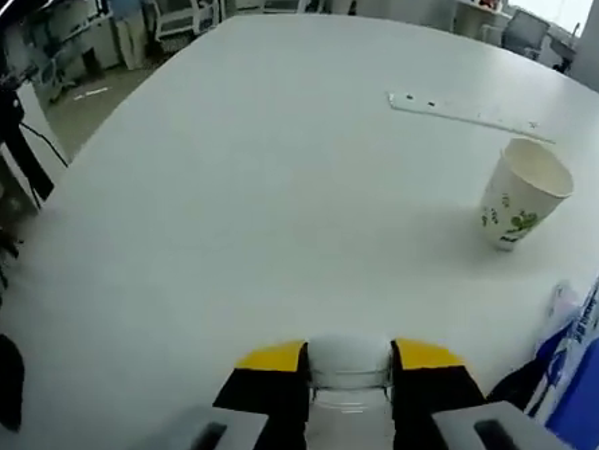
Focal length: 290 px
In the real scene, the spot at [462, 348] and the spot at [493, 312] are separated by 4.2 cm, point to point.
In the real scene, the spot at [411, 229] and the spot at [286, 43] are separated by 49.7 cm, point to point.
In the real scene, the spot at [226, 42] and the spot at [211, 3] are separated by 287.7 cm, point to point.
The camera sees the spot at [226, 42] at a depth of 54.7 cm.
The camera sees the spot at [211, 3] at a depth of 236.8 cm.
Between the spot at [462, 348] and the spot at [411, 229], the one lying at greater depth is the spot at [411, 229].
